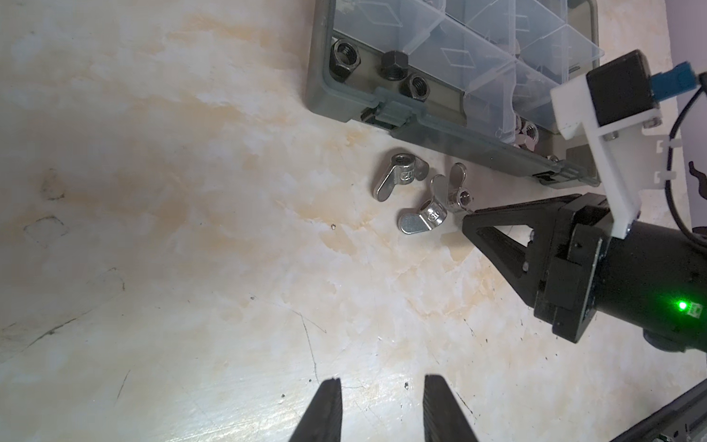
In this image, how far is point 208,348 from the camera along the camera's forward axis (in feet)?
0.60

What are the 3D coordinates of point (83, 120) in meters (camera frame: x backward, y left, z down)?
(-0.168, 0.133, -0.047)

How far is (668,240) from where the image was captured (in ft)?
0.53

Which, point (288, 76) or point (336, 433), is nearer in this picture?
point (336, 433)

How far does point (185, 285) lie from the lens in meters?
0.18

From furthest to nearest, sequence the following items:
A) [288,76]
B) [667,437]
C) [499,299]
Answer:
1. [667,437]
2. [499,299]
3. [288,76]

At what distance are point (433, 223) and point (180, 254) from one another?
0.555 ft

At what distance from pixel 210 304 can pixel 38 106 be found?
0.390 ft

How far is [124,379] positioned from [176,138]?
0.12 meters

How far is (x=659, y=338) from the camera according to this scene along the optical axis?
169 mm

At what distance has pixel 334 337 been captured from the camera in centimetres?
21.4

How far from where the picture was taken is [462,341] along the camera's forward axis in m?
0.26

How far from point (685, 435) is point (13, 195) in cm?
72.7

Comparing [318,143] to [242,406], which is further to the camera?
[318,143]

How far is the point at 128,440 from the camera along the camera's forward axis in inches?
6.47

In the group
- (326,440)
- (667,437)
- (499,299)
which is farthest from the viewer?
(667,437)

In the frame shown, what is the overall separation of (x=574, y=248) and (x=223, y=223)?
0.652 ft

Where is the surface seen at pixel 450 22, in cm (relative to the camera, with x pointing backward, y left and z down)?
(-20.7, -6.5, -12.4)

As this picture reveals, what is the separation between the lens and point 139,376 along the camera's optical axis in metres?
0.17

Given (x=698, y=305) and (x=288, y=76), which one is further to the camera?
(x=288, y=76)

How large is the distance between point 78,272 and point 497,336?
299mm

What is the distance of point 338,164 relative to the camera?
0.23 meters

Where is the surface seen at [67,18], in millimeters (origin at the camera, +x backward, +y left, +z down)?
(-169, 141, -94)
